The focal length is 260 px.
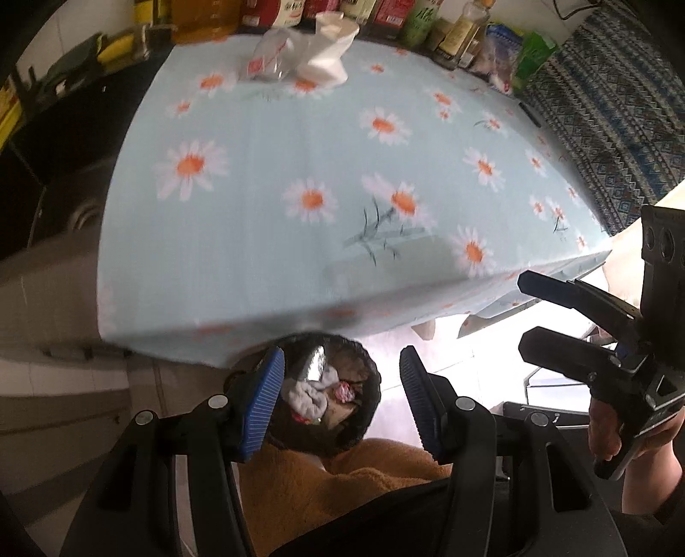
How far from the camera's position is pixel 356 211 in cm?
19.0

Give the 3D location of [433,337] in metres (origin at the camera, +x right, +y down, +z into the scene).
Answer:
(0.414, 0.237, 1.155)

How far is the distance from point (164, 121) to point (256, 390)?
0.817 feet

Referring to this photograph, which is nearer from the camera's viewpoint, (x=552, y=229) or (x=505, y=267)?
(x=505, y=267)

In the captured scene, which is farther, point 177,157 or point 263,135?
point 263,135

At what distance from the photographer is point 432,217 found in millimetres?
209

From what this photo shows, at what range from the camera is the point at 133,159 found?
15.2cm

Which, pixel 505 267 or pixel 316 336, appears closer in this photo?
pixel 505 267

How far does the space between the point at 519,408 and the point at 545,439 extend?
143.4 centimetres

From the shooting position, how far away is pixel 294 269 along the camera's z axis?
0.17 meters

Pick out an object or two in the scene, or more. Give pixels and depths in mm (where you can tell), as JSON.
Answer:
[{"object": "patterned cloth", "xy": [607, 115]}, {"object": "daisy-cloth table", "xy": [266, 214], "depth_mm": 171}, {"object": "black-lined trash bin", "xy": [329, 398], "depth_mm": 515}]

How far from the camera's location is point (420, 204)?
0.21 m

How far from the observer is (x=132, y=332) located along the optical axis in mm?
126

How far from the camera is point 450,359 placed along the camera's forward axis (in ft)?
3.77

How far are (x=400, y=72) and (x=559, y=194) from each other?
0.33 m

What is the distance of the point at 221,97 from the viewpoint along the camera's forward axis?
19.3 cm

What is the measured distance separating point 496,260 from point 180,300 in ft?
0.84

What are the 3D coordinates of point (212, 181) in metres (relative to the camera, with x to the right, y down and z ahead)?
(-0.096, -0.077, 0.167)
